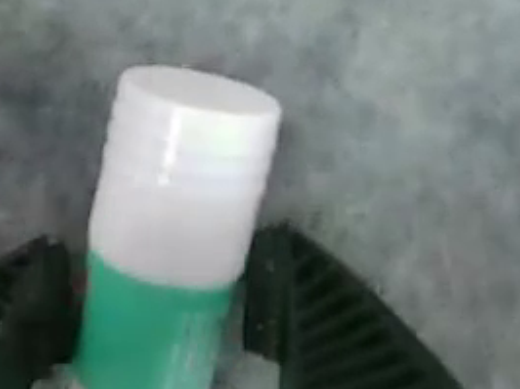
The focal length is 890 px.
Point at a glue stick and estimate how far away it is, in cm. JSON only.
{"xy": [192, 135], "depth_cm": 9.6}
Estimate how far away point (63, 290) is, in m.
0.11
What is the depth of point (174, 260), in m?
0.10
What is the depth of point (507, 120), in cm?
11.0
